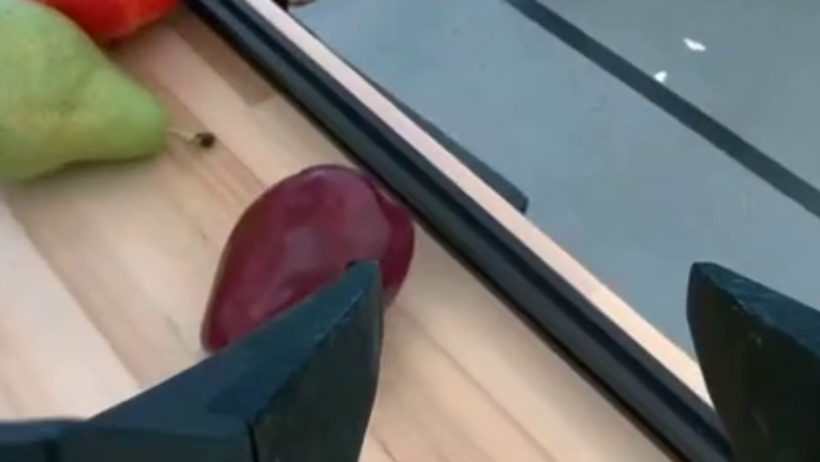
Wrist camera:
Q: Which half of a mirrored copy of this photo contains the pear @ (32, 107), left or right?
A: right
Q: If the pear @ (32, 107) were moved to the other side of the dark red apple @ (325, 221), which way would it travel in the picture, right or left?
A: right
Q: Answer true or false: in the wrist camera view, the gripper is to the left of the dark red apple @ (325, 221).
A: false
